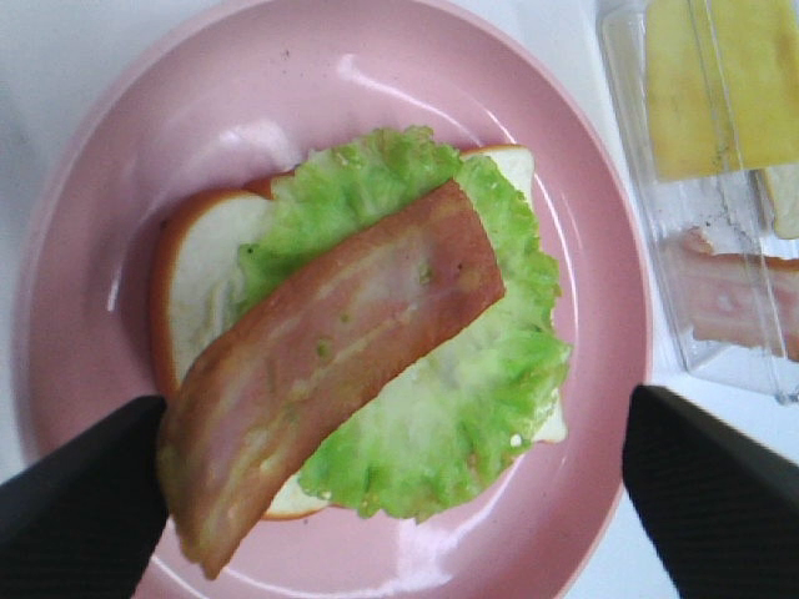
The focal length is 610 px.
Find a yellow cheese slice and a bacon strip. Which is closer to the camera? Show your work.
Yellow cheese slice: pixel (725, 115), depth ≈ 23.9 cm
Bacon strip: pixel (403, 283), depth ≈ 17.3 cm
Compare the depths: 17.3 < 23.9
Answer: bacon strip
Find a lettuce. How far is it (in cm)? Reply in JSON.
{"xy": [447, 424], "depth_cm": 19.3}
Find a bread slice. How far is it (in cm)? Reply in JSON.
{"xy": [195, 281], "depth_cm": 15.8}
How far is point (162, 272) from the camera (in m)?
0.157
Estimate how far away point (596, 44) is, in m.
0.277
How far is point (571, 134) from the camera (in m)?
0.223
